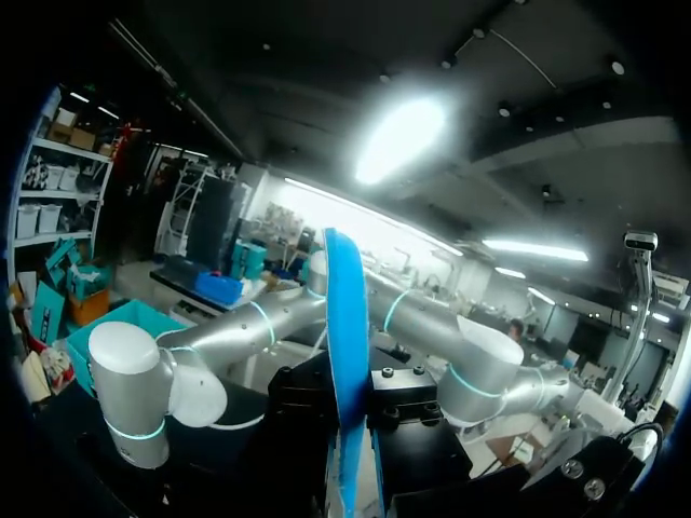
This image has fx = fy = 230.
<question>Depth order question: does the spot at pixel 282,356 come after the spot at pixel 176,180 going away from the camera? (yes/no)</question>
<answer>No.</answer>
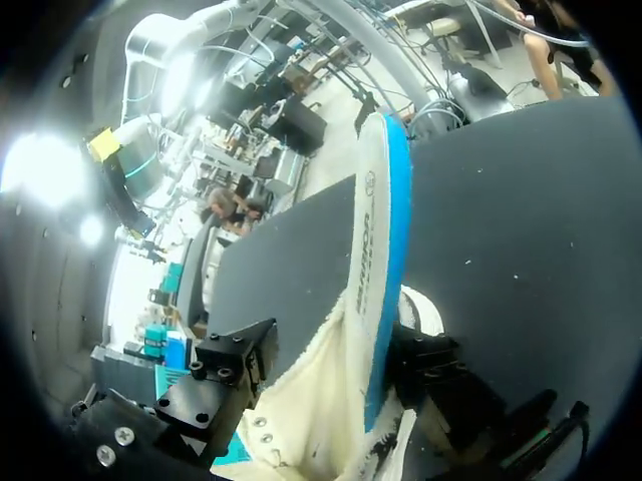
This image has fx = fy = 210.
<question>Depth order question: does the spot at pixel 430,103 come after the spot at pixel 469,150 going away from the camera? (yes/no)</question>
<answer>Yes.</answer>
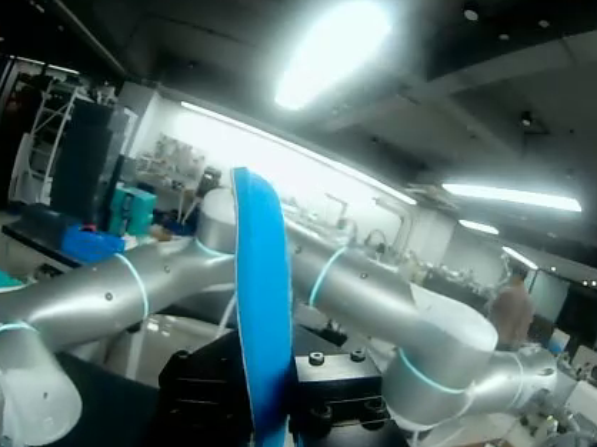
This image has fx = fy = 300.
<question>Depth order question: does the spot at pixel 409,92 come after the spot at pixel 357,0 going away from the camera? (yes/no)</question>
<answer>Yes.</answer>
